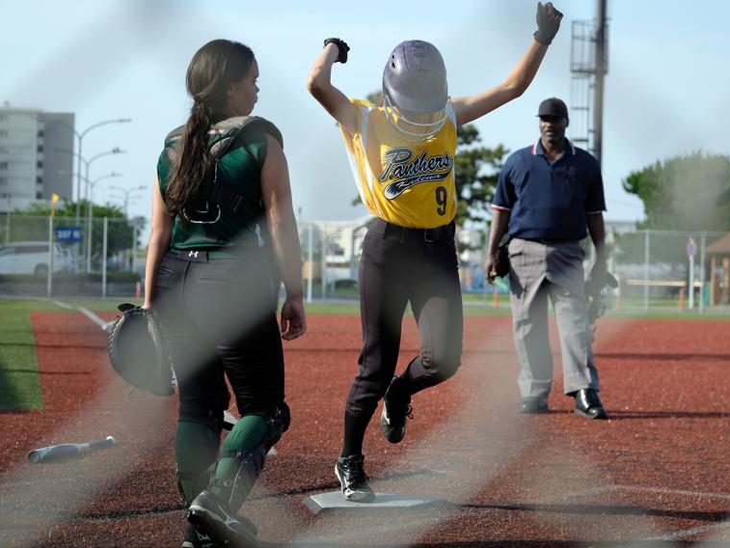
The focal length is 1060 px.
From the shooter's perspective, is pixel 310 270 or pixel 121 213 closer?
pixel 310 270

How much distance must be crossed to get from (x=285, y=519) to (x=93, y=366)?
6.22 m

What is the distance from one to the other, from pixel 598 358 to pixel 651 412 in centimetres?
500

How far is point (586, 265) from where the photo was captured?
30.6 meters

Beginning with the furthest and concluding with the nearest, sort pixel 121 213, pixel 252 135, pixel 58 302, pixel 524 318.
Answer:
pixel 121 213 → pixel 58 302 → pixel 524 318 → pixel 252 135

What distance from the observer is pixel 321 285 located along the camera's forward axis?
104 ft

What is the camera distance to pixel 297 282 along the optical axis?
10.9 feet

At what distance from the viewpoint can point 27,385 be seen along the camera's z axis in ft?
26.0

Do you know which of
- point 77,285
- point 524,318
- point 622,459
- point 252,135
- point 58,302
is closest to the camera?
point 252,135

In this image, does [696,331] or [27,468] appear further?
[696,331]

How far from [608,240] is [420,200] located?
1312 inches

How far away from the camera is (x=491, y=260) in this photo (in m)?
6.74

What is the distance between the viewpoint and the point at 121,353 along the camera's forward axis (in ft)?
10.8

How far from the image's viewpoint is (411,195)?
394 cm

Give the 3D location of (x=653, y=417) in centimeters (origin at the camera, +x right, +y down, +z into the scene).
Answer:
(187, 93, 680)

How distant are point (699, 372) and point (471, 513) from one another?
6938 millimetres

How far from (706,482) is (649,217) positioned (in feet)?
4.43

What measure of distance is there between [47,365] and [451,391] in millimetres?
3700

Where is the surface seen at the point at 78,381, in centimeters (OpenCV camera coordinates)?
(-224, 84, 832)

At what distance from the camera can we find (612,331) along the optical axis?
713 inches

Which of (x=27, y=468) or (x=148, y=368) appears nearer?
(x=148, y=368)

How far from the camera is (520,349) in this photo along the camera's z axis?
6879mm

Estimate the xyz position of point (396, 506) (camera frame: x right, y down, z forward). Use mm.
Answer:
(118, 862, 3924)
